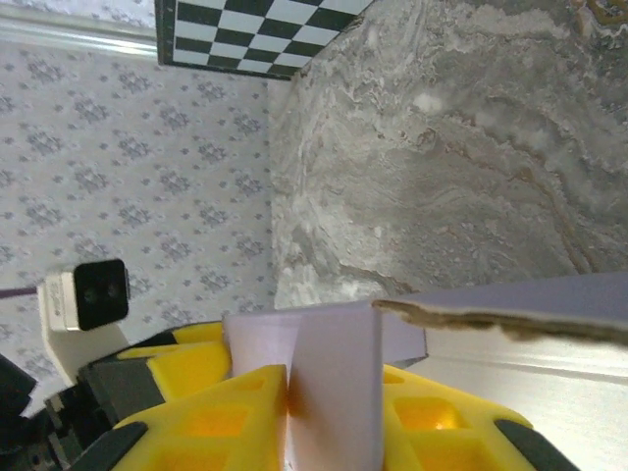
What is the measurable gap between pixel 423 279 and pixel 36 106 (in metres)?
0.652

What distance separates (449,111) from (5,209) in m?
0.645

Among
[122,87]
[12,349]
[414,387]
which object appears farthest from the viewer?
[122,87]

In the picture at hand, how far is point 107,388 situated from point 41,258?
1.636 feet

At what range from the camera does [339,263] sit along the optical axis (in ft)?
1.356

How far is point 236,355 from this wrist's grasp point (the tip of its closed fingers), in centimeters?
10.4

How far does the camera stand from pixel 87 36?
1.999ft

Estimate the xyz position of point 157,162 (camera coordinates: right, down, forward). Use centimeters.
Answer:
(-27.0, -12.6, 65.2)

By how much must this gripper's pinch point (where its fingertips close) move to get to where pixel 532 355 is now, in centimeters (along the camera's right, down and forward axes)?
(10.9, 2.5, 9.9)

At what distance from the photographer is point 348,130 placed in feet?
1.262

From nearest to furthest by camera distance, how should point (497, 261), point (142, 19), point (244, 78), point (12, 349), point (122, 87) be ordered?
point (497, 261)
point (12, 349)
point (142, 19)
point (122, 87)
point (244, 78)

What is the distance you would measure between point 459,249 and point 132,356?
0.656ft

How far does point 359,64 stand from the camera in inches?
14.17

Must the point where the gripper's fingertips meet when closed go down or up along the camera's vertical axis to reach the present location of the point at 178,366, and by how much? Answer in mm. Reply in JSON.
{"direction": "down", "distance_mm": 31}

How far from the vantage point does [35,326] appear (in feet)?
1.866

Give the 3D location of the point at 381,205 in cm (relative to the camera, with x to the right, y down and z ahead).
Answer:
(5.7, -2.6, 33.0)

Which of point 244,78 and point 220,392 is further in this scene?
point 244,78

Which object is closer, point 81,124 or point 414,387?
point 414,387

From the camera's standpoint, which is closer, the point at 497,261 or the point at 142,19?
the point at 497,261

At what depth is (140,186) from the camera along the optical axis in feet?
2.100

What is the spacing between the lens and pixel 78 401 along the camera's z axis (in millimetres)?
211

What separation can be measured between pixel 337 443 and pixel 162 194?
0.651 m

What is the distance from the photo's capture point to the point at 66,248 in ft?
1.955

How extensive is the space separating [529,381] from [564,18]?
0.175m

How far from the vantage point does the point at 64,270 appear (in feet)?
0.757

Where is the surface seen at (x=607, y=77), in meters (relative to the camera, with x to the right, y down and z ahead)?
(0.122, -0.066, 0.158)

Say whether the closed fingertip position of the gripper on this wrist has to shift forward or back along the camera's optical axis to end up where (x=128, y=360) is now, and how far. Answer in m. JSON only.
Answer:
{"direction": "forward", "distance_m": 0.101}
